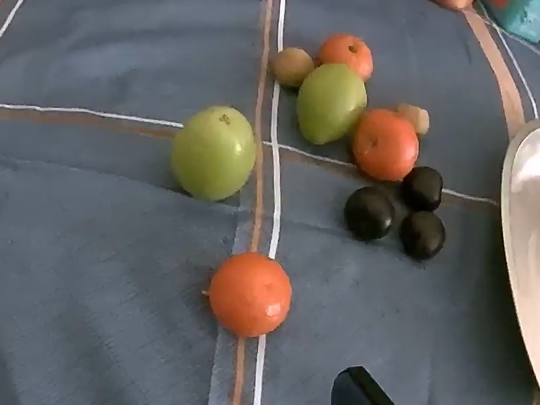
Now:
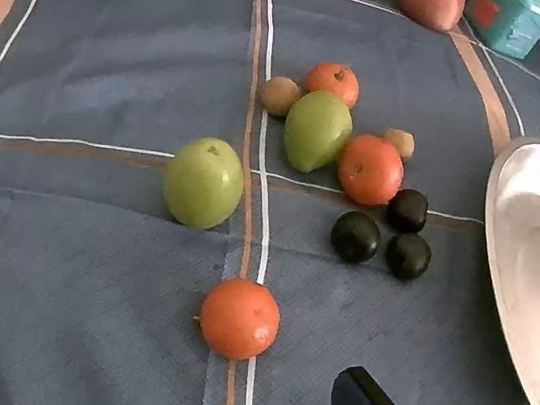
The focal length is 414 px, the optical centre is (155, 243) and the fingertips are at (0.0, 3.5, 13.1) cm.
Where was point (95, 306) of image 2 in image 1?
[98, 282]
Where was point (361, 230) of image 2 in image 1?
[376, 206]
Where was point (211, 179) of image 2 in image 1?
[222, 149]
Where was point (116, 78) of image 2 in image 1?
[122, 47]
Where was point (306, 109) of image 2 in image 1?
[320, 81]
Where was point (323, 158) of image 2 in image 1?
[337, 131]
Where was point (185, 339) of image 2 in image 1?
[192, 313]
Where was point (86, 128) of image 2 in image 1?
[90, 97]
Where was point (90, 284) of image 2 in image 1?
[94, 258]
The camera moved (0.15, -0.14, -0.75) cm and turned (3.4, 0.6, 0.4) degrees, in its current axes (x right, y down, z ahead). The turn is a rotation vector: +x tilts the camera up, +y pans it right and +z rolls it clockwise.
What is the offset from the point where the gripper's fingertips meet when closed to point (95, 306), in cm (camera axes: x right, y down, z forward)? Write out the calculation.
In image 1: (98, 282)
Lens distortion: small
Corrected for the turn = (98, 282) rotated by (-3.4, -0.6, -0.4) degrees = (93, 307)
Shift in x = 93 − 95 = -2 px, too small to triangulate
Estimated depth ≈ 19.9 cm
Right of the camera = (x − centre x) × depth / focal length = (95 − 155) × 19.9 / 414 = -2.9 cm
Down from the camera = (y − centre y) × depth / focal length = (306 − 243) × 19.9 / 414 = 3.0 cm
From the fingertips = (right, down, depth) − fingertips = (-2.9, 3.0, 19.9) − (0.0, 3.5, 13.1) = (-2.9, -0.5, 6.8) cm
Is that point where the fingertips would close? no
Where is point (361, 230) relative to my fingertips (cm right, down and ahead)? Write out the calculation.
In image 1: (376, 206)
Lens distortion: too large to triangulate
Estimated depth ≈ 19.5 cm
Right of the camera ≈ 10.7 cm
Down from the camera ≈ -0.7 cm
From the fingertips = (right, down, depth) − fingertips = (10.7, -0.7, 19.5) − (0.0, 3.5, 13.1) = (10.7, -4.2, 6.4) cm
Is that point where the fingertips would close? no
